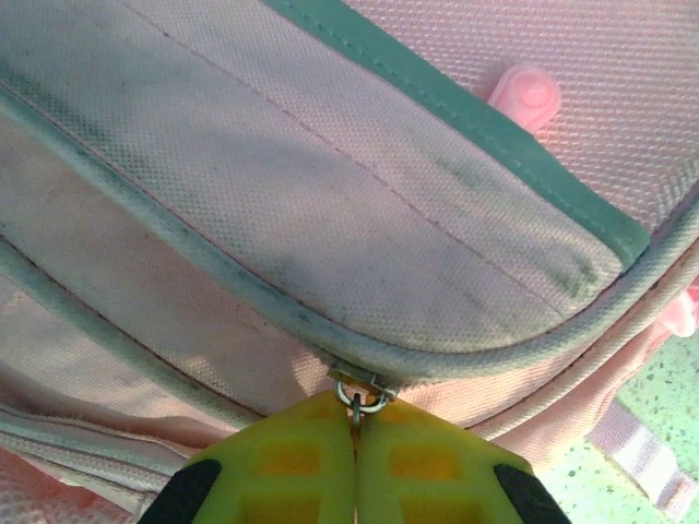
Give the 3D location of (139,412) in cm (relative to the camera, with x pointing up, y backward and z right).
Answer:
(-3.5, -9.9, -4.9)

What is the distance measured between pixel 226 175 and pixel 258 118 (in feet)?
0.038

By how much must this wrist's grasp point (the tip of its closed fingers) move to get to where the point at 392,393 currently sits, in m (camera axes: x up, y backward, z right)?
(0.010, 0.016, 0.007)

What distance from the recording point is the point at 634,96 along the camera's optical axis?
0.085 m

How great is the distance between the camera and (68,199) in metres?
0.079

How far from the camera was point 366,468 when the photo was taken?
6.2 centimetres

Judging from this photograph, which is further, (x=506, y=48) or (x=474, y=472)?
(x=506, y=48)

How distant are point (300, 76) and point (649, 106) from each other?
69 mm

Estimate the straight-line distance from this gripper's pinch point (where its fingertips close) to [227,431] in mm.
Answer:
31

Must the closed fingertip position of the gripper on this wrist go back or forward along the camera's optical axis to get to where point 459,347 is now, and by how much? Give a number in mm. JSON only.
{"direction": "back", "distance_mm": 21}

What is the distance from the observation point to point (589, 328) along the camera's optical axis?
7.5 cm

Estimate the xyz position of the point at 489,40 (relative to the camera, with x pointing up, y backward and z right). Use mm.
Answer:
(44, -83, 28)

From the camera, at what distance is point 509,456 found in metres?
0.064

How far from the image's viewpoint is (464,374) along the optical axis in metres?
0.073

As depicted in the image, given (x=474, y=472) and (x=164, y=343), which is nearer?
(x=474, y=472)

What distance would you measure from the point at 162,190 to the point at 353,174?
3.2 centimetres

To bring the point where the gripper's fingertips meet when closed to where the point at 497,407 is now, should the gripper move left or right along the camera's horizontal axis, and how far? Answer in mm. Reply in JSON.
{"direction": "right", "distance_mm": 34}

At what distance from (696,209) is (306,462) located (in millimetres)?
82

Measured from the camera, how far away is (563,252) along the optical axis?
0.244 feet

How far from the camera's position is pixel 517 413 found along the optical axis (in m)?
0.103

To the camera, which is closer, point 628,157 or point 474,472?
point 474,472

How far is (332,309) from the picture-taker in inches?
2.78

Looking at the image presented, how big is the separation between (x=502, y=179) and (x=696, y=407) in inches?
10.06

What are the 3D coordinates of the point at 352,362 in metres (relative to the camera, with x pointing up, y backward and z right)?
(-0.017, -0.073, 0.000)
